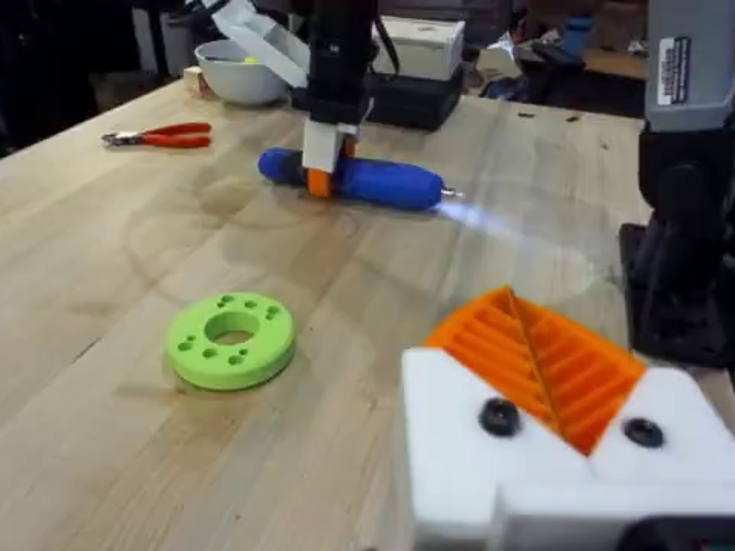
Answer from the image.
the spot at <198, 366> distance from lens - 366 millimetres.
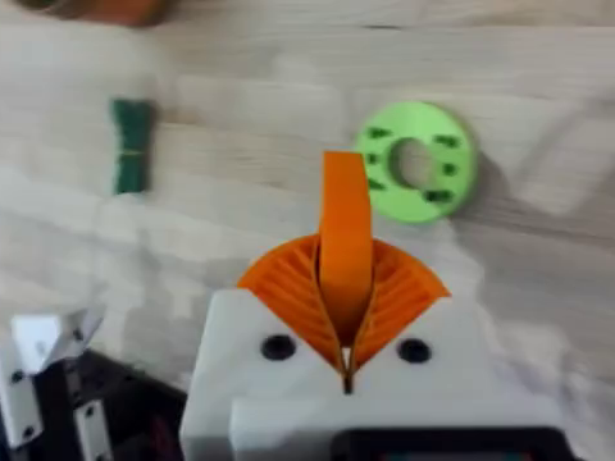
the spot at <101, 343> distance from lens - 581 millimetres.
